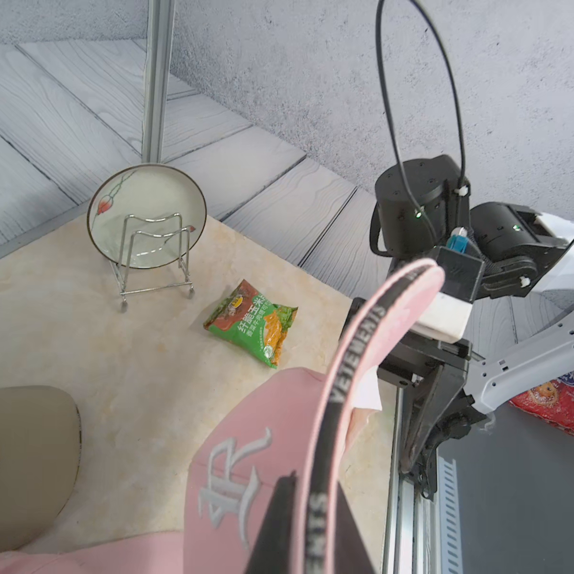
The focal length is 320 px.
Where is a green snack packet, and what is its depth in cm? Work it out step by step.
Location: (247, 319)
Edge pixels: (221, 301), (285, 338)
Apparent size = √((285 − 221)² + (338 − 301)²) = 74 px
True size ≈ 12.7 cm
Depth = focal length × true size ÷ apparent size = 320 × 12.7 ÷ 74 = 54.9 cm
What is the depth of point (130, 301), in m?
0.53
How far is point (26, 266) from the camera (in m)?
0.49
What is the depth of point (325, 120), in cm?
63.5
